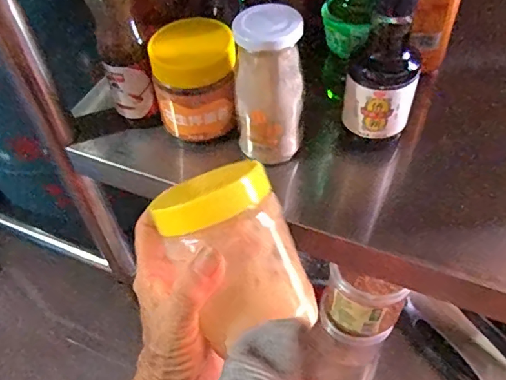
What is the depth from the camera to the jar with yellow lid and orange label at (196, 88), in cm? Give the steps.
Opposite edges: (194, 17), (195, 143)
True size across the view: about 11.0 cm
Apparent size = sqrt((195 - 194)^2 + (143 - 17)^2) = 126 px
Focal length: about 490 px
Depth = focal length * true size / apparent size = 490 * 11.0 / 126 = 42.8 cm
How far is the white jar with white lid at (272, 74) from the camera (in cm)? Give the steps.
Opposite edges: (269, 2), (267, 165)
True size across the view: about 12.7 cm
Apparent size = sqrt((269 - 267)^2 + (165 - 2)^2) = 163 px
Depth = focal length * true size / apparent size = 490 * 12.7 / 163 = 38.2 cm
